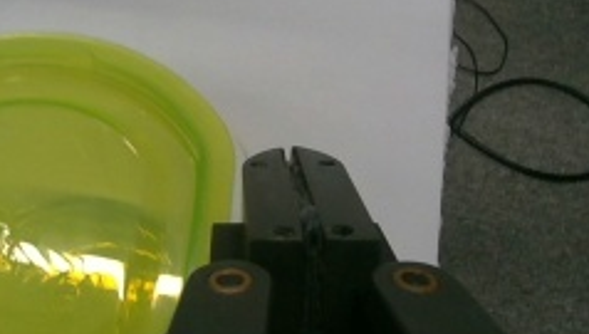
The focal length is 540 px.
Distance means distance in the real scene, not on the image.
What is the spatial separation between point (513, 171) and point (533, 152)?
0.060 metres

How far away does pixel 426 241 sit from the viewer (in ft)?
0.595

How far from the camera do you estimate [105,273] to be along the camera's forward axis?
0.506ft

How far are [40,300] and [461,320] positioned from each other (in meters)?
0.123

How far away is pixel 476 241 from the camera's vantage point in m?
0.878

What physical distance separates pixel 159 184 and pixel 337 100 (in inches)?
3.00

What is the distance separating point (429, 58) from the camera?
22.1 cm

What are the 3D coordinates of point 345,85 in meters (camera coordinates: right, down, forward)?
(0.019, -0.032, 0.211)

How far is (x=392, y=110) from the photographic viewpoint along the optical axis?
20.7 cm

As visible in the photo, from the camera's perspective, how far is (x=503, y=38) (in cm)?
110.4

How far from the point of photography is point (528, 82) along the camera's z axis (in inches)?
41.33

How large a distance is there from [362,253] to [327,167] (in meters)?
0.031

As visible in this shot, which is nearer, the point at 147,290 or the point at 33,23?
the point at 147,290

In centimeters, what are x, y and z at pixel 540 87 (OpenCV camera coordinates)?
(45.4, -14.8, 104.5)

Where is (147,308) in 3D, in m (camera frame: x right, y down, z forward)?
(-0.041, 0.039, 0.145)

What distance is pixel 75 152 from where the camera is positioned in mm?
175

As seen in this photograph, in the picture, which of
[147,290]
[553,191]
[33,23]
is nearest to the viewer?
[147,290]

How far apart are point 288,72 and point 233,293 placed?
15.3 cm

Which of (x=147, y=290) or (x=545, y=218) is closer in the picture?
(x=147, y=290)

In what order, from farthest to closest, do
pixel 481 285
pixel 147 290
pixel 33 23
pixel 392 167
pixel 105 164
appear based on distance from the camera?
pixel 481 285, pixel 33 23, pixel 392 167, pixel 105 164, pixel 147 290

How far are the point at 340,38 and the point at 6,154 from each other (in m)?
0.135

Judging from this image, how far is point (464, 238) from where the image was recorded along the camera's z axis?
87.8 cm

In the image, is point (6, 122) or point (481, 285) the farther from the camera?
point (481, 285)
